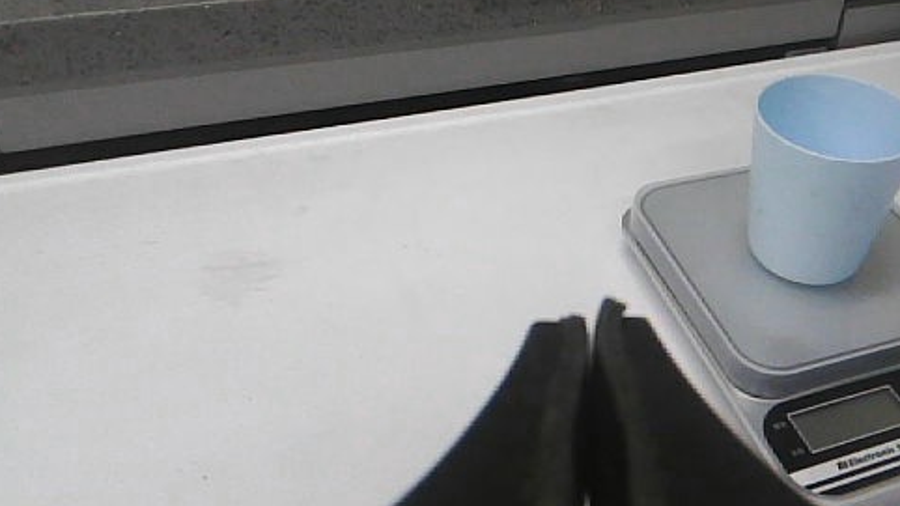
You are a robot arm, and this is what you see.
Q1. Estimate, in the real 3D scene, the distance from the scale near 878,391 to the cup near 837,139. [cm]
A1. 12.3

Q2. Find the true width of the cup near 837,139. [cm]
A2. 6.5

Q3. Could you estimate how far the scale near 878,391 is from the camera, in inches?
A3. 16.3

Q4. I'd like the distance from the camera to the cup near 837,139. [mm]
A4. 457

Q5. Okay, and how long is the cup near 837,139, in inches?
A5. 4.0

